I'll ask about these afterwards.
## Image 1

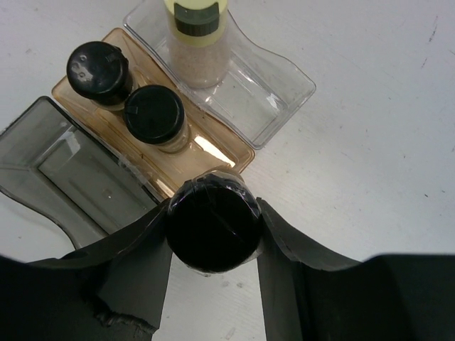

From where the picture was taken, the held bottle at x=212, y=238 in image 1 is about 12.1 centimeters away.
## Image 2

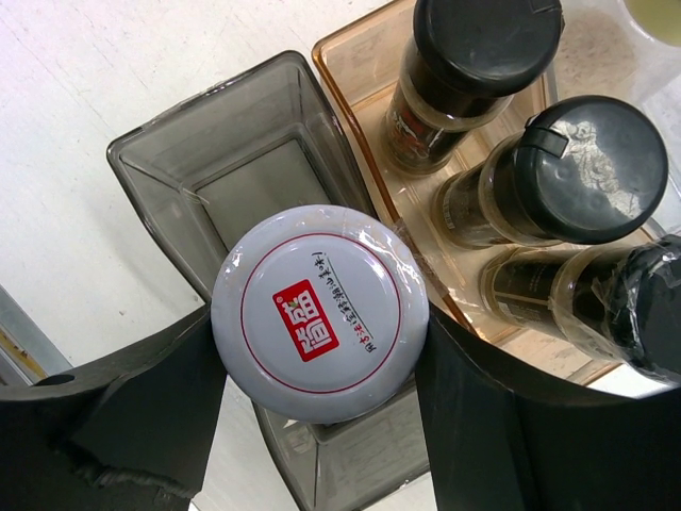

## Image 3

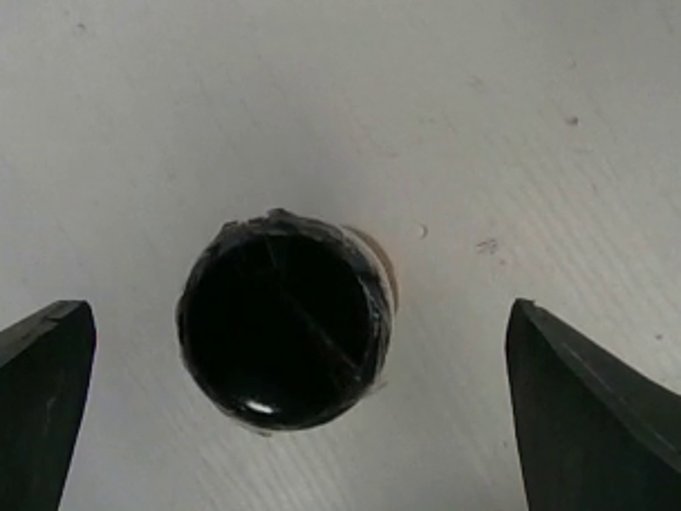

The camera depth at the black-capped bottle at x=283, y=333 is 16.4 centimeters.
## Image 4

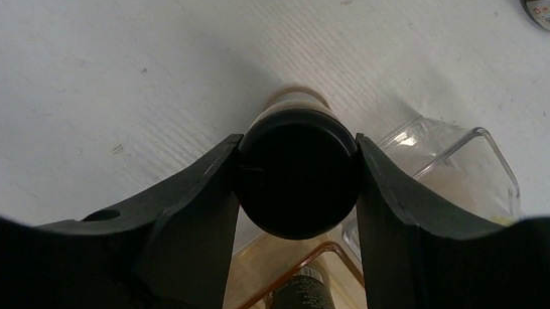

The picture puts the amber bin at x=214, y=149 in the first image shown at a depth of 29.9 centimeters.
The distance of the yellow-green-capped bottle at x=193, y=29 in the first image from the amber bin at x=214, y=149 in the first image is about 12.8 centimeters.
